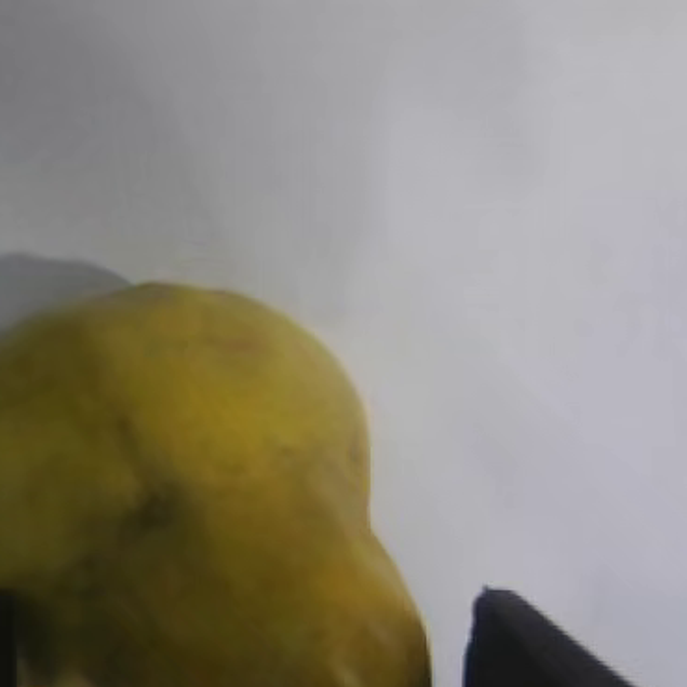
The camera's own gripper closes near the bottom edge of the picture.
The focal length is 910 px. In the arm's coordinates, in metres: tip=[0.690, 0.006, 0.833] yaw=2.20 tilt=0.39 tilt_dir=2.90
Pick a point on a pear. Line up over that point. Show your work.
Pear: pixel (179, 550)
Going straight down, the gripper lands at: (243, 656)
Offset right in the picture: about -0.013 m
Offset up in the picture: about 0.018 m
Picture right, in the arm's axes = (cos(yaw), sin(yaw)) = (cos(2.20), sin(2.20)) = (-0.589, 0.808)
Picture up, in the arm's axes = (-sin(yaw), cos(yaw)) = (-0.808, -0.589)
Move = offset right * picture right + offset up * picture up = -0.013 * (-0.589, 0.808) + 0.018 * (-0.808, -0.589) = (-0.007, -0.021) m
New position = tip + move = (0.690, 0.006) + (-0.007, -0.021) = (0.683, -0.015) m
Distance to move = sqrt((-0.007)^2 + (-0.021)^2) = 0.022 m
Already lined up (within 0.02 m)? 0.022 >= 0.02, so no
